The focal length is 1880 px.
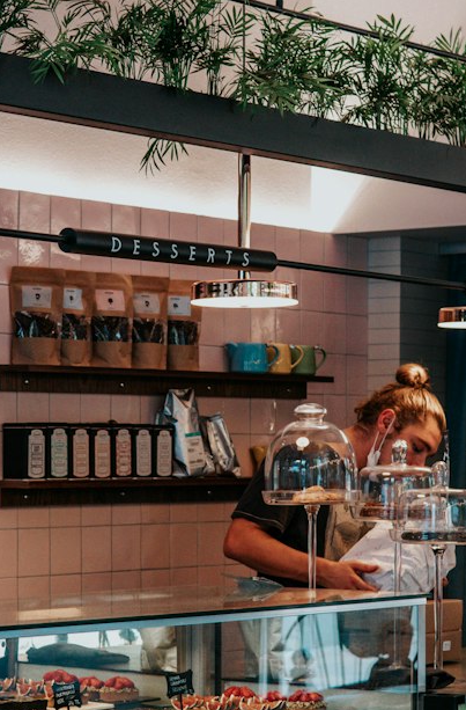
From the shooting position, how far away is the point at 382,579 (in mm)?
5118

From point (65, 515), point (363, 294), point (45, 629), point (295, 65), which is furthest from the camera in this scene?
point (363, 294)

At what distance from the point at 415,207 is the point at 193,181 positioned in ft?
2.88

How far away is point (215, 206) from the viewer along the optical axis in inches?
281

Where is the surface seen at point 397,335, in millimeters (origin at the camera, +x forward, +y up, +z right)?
(7708, 79, 669)

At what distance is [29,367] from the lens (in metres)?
6.04

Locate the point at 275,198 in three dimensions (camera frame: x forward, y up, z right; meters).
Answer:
(7.47, 0.61, 0.17)

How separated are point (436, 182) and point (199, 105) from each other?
3.41 feet

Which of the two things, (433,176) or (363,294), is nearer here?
(433,176)

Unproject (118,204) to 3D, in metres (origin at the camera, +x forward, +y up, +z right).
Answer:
(6.60, 0.52, -0.40)

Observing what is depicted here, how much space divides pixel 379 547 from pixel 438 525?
28.6 inches

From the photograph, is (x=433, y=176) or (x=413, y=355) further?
(x=413, y=355)

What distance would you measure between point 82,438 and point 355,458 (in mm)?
1430

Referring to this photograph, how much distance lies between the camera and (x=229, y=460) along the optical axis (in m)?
6.86

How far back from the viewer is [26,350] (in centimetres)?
605

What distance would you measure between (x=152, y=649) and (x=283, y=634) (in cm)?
43

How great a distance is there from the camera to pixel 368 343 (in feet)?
25.5

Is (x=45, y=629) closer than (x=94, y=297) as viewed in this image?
Yes

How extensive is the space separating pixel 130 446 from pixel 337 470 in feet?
6.60

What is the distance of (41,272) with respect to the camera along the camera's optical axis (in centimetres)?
616

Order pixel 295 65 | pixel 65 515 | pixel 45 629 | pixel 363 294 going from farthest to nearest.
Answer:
pixel 363 294, pixel 65 515, pixel 295 65, pixel 45 629

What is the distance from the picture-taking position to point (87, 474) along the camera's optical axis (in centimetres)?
625

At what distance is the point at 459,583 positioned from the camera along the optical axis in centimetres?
808
